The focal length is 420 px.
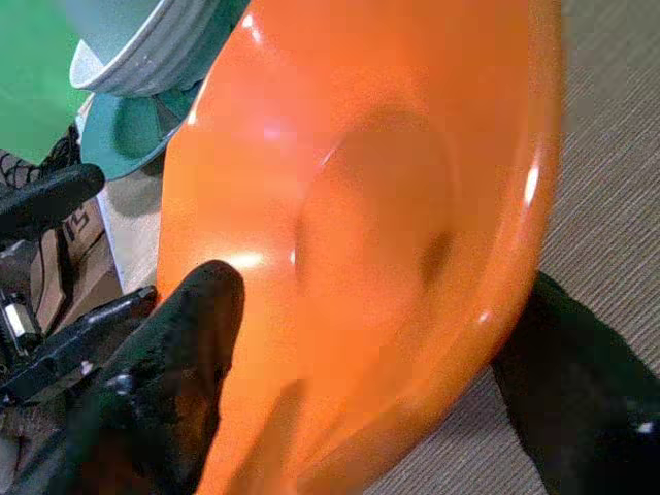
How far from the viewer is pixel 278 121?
185 mm

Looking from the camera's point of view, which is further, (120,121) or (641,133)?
(120,121)

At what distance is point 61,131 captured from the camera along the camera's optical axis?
54.6 centimetres

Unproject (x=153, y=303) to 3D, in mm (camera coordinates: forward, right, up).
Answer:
(187, -79, -27)

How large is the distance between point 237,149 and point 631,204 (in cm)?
15.1

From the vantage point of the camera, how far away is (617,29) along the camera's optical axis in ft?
0.463

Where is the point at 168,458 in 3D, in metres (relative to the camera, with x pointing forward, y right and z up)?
(0.063, -0.024, -0.032)

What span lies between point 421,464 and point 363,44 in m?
0.141

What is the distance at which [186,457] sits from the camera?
0.215ft

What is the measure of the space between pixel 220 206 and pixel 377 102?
0.085 metres

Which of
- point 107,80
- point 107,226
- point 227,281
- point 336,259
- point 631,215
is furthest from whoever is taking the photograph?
point 107,226

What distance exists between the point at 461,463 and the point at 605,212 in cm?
8.4

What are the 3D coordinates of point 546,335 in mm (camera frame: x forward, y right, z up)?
(70, 36, -15)

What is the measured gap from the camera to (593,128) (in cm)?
13.4

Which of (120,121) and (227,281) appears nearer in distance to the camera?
(227,281)

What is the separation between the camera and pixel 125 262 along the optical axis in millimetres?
292

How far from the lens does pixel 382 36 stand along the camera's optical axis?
0.465ft

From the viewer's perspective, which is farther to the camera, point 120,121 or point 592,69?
point 120,121

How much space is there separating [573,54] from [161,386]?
0.166m

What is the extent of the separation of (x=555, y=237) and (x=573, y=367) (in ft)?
0.248

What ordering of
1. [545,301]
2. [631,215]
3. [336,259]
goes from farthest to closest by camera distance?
[336,259] > [631,215] > [545,301]

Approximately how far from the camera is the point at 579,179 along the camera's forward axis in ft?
0.428

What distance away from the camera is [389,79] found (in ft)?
0.485
